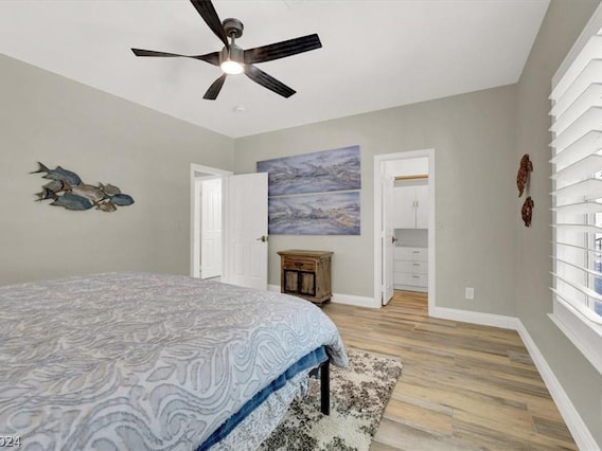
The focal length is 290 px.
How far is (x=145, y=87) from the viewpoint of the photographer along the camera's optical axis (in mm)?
3143

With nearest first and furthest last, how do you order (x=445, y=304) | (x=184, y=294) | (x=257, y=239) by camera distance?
(x=184, y=294) → (x=445, y=304) → (x=257, y=239)

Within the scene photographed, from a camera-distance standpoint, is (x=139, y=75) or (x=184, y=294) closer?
(x=184, y=294)

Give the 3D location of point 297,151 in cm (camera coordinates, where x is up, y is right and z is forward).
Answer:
(114, -7, 445)

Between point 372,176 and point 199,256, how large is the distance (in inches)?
156

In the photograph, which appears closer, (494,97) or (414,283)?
(494,97)

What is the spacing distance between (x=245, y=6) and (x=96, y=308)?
2120 mm

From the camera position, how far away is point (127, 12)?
2.03 metres

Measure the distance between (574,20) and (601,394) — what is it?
1.93 m

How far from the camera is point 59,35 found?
2.28 m

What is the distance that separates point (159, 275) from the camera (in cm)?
227

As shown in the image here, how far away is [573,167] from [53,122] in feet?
13.7

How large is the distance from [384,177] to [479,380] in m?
2.61

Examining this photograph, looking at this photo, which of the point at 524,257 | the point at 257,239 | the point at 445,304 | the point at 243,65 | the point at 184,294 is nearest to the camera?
the point at 184,294

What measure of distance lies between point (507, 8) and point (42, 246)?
440 centimetres

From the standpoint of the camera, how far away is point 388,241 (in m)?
4.33

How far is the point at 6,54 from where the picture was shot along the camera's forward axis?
248 cm

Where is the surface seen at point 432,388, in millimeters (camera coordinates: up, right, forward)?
(-1147, 926, 2048)

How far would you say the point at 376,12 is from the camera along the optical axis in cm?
207

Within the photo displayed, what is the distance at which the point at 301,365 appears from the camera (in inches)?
55.0

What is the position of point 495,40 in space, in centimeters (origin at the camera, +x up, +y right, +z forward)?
(154, 161, 243)

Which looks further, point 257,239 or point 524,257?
point 257,239

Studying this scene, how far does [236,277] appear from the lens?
4.80 m
